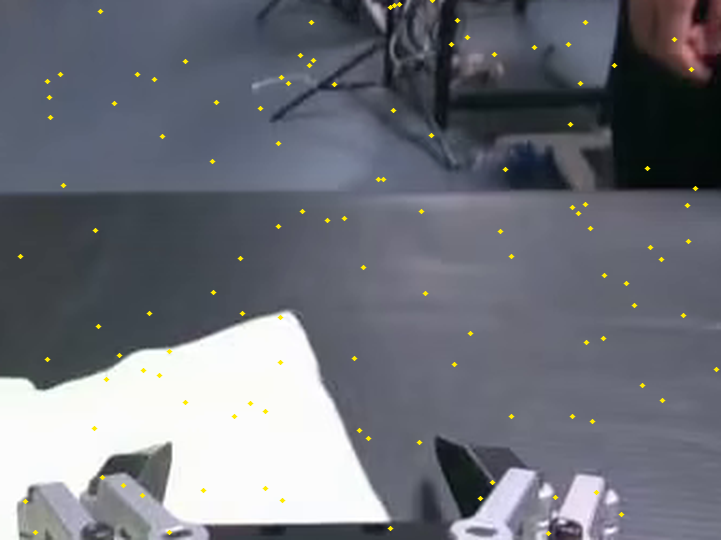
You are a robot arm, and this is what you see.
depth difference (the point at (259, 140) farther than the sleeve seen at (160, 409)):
6.5 feet.
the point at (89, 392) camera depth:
0.8 feet.
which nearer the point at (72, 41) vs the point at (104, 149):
The point at (104, 149).
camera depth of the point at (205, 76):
8.6 feet.
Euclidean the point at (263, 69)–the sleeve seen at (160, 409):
8.5 feet.
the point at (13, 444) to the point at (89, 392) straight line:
0.1 feet.
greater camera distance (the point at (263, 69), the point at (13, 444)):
The point at (263, 69).
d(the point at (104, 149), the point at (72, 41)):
3.5 feet.
